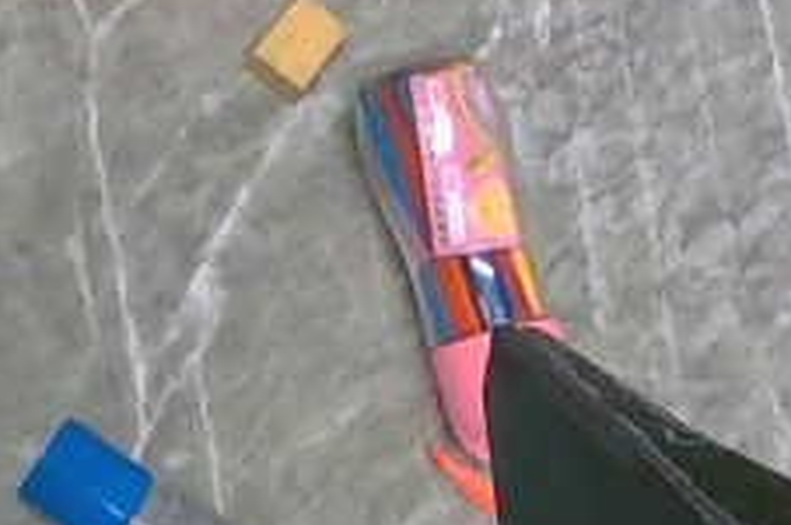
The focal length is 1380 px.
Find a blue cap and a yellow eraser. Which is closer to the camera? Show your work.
Blue cap: pixel (85, 484), depth ≈ 38.5 cm
Yellow eraser: pixel (302, 40), depth ≈ 47.7 cm
Compare the depths: 38.5 < 47.7
Answer: blue cap
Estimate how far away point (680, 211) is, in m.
0.520
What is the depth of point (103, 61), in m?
0.463
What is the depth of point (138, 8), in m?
0.474
